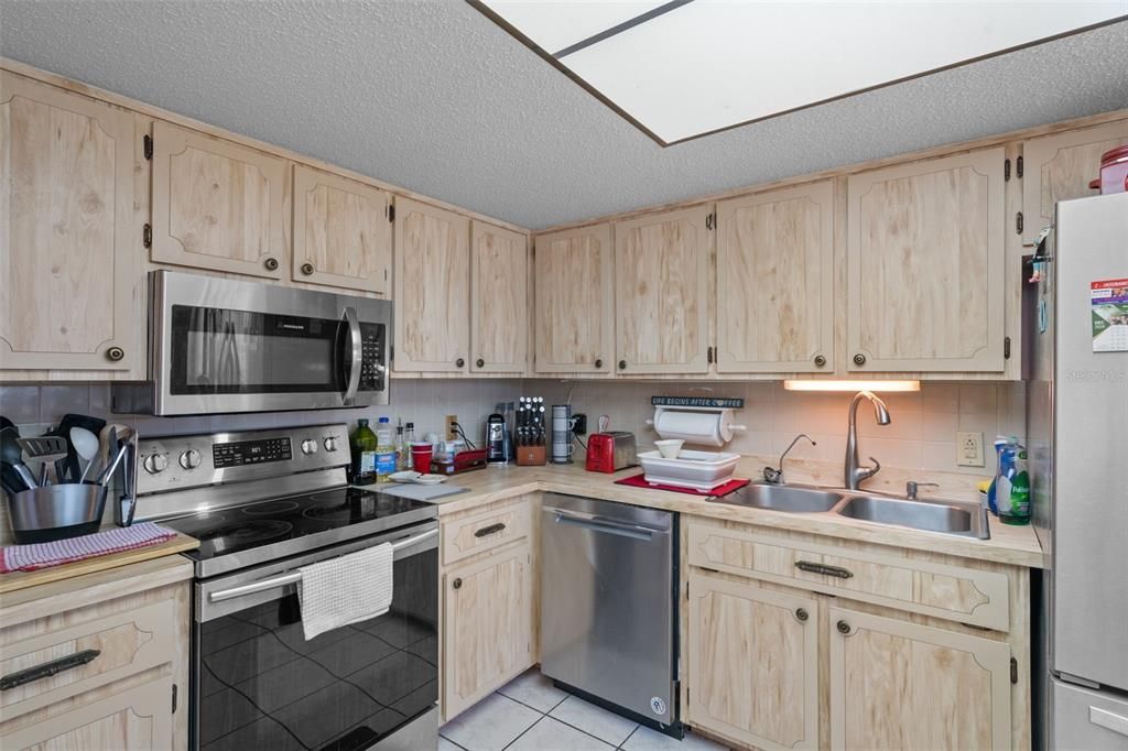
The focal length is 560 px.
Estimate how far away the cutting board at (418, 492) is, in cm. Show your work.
Edge pixels: (383, 492), (468, 490)
Actual size ≈ 33.3 cm
Size in pixels = √((468 - 383)² + (492 - 490)²) = 85 px
Depth = focal length · actual size / size in pixels = 560 · 33.3 / 85 = 219.4 cm
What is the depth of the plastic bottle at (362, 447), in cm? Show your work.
Edge pixels: (363, 418), (363, 484)
Actual size ≈ 27.6 cm
Size in pixels = 484 - 418 = 66 px
Depth = focal length · actual size / size in pixels = 560 · 27.6 / 66 = 234.2 cm
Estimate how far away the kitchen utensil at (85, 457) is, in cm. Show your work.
Edge pixels: (72, 427), (85, 479)
Actual size ≈ 15.2 cm
Size in pixels = √((85 - 72)² + (479 - 427)²) = 54 px
Depth = focal length · actual size / size in pixels = 560 · 15.2 / 54 = 157.6 cm
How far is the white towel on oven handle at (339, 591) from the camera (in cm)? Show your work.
Edge pixels: (299, 604), (393, 577)
Actual size ≈ 29.3 cm
Size in pixels = √((393 - 299)² + (604 - 577)²) = 98 px
Depth = focal length · actual size / size in pixels = 560 · 29.3 / 98 = 167.4 cm
